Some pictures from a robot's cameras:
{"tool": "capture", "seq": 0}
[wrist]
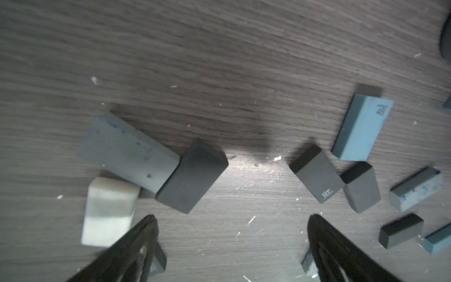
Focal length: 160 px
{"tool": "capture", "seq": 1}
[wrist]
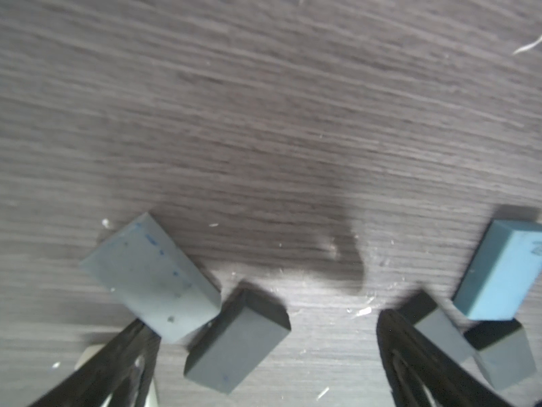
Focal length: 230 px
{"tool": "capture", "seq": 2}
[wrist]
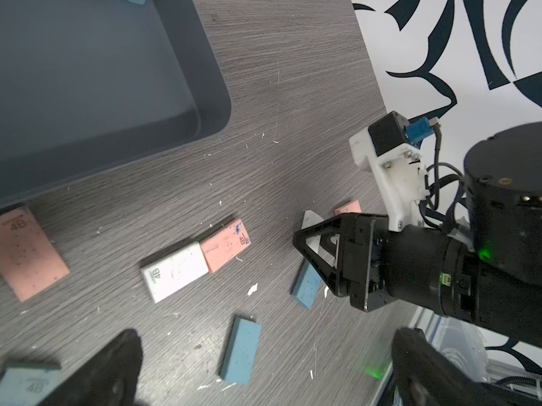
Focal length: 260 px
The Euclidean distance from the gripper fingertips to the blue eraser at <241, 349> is 14.5 centimetres.
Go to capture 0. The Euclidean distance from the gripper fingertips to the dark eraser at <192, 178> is 3.4 centimetres.
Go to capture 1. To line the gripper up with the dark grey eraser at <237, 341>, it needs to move 1.1 centimetres left.
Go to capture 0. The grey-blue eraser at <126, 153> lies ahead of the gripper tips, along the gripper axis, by 0.7 centimetres.
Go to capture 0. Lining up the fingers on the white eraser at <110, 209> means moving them 7.1 centimetres left and 0.9 centimetres up.
